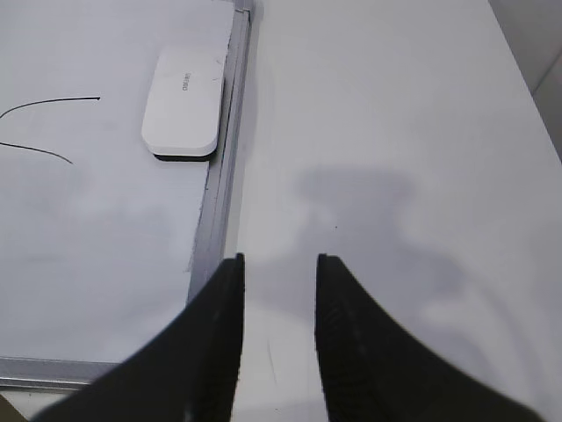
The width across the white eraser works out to 2.4 inches.
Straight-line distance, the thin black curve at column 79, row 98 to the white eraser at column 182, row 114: 4.7 inches.
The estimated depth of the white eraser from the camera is 14.1 inches.
